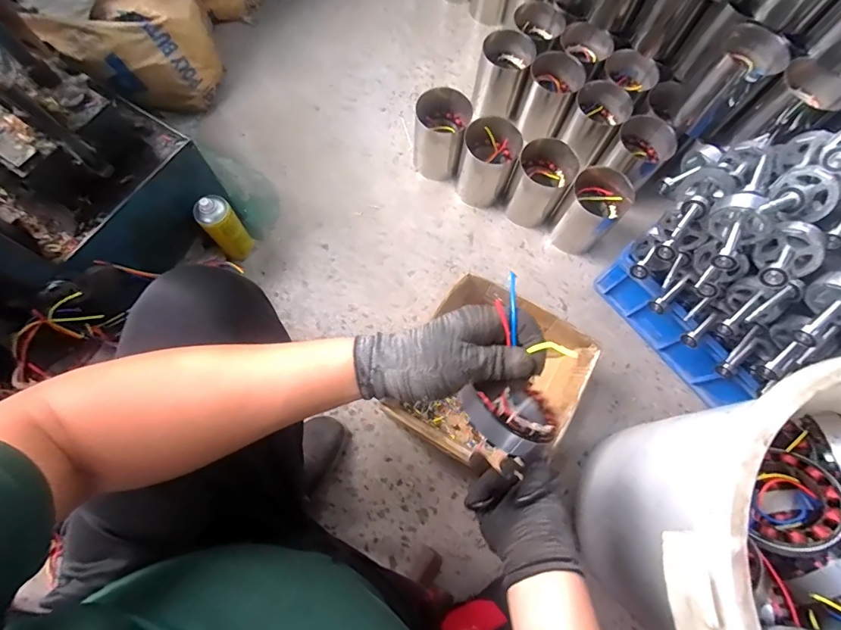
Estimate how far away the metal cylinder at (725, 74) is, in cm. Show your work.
Edges: (774, 32), (681, 134)
True size ≈ 27.6 cm
Size in pixels = √((774 - 681)² + (134 - 32)²) = 138 px
Focal length ≈ 420 px
Depth = focal length · true size / size in pixels = 420 · 27.6 / 138 = 84.0 cm
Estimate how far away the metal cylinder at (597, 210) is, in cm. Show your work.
Edges: (615, 170), (568, 254)
True size ≈ 21.1 cm
Size in pixels = √((615 - 568)² + (254 - 170)²) = 96 px
Depth = focal length · true size / size in pixels = 420 · 21.1 / 96 = 92.3 cm
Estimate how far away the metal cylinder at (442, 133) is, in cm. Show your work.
Edges: (451, 87), (426, 178)
True size ≈ 21.9 cm
Size in pixels = √((451 - 426)² + (178 - 87)²) = 94 px
Depth = focal length · true size / size in pixels = 420 · 21.9 / 94 = 97.9 cm
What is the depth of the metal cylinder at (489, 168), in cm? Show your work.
Edges: (496, 116), (480, 208)
True size ≈ 21.3 cm
Size in pixels = √((496 - 480)² + (208 - 116)²) = 93 px
Depth = focal length · true size / size in pixels = 420 · 21.3 / 93 = 96.2 cm
